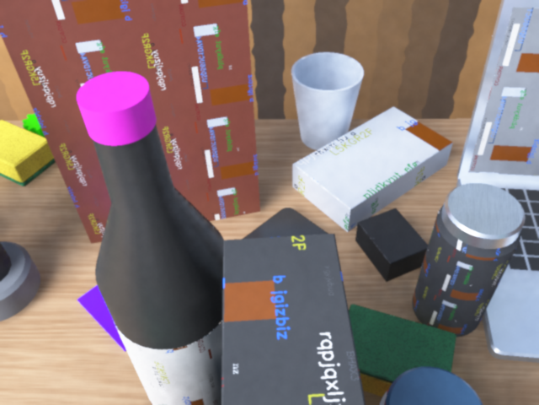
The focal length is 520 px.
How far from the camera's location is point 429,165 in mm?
592

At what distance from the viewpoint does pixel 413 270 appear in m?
0.519

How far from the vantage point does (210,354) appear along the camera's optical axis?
0.324 meters

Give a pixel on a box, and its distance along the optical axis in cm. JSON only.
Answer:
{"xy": [370, 167], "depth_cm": 57.1}

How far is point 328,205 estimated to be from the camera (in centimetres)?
56.1

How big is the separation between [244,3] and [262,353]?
28.6 cm

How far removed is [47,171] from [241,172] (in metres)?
0.264

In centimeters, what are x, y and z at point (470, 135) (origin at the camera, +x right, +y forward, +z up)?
(21.4, 55.6, 7.1)

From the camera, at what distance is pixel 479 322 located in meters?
0.465

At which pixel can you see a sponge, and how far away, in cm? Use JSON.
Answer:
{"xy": [23, 154], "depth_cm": 60.7}

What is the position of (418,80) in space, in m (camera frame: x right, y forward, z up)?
(0.266, 0.930, 0.217)

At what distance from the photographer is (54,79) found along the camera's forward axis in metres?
0.416

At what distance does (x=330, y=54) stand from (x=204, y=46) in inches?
9.56

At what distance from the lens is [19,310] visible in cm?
49.4

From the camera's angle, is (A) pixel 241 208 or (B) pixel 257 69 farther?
(B) pixel 257 69

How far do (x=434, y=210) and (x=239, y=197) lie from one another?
215 millimetres

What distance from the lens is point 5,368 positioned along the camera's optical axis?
0.460 metres

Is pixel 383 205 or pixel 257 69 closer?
pixel 383 205

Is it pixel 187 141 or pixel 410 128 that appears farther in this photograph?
pixel 410 128
